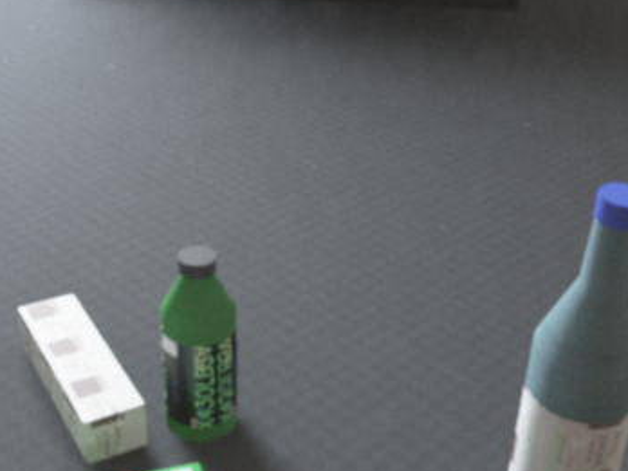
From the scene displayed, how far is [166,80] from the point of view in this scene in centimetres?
154.0

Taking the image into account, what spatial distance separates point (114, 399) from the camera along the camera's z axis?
2.736ft

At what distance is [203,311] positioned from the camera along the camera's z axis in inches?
31.55

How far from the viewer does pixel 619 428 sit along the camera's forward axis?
0.672 m

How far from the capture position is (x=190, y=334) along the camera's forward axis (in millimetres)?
804

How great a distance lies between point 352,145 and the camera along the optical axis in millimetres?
1372

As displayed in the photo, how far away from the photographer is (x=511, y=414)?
35.44 inches

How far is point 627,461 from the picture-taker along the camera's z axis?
2.793 feet

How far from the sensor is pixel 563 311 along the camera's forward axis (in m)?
0.657
